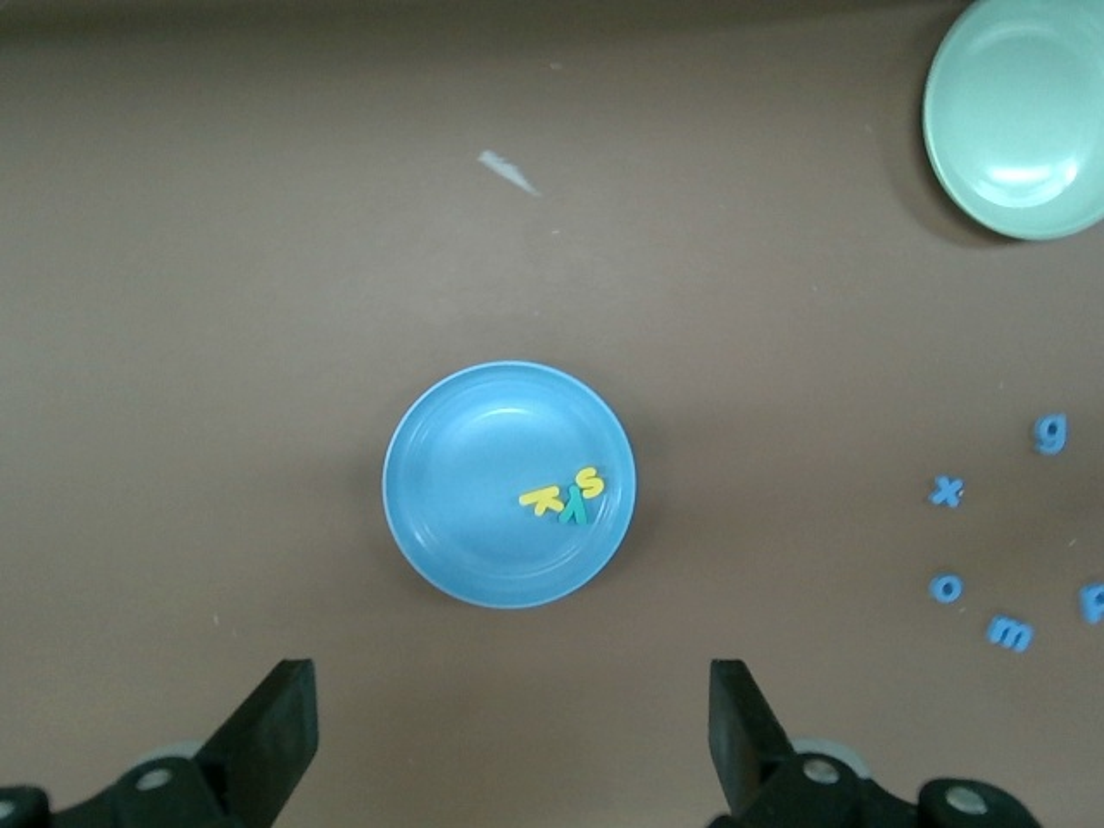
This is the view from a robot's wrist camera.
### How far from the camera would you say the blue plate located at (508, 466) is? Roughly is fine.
21 inches

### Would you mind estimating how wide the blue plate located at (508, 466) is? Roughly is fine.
8 inches

